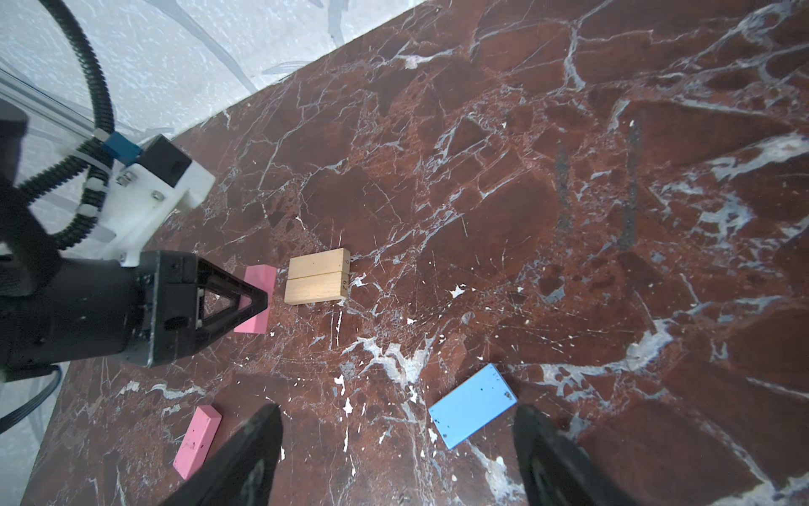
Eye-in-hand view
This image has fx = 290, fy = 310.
Fill the blank with right or left so the sentence is incorrect for the camera view: 'The gripper is not to the ___ of the pink bar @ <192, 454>.'

right

Does nudging the blue block @ <476, 403> on its left side, as the camera sees it, move it farther or closer, relative to the pink bar?

farther

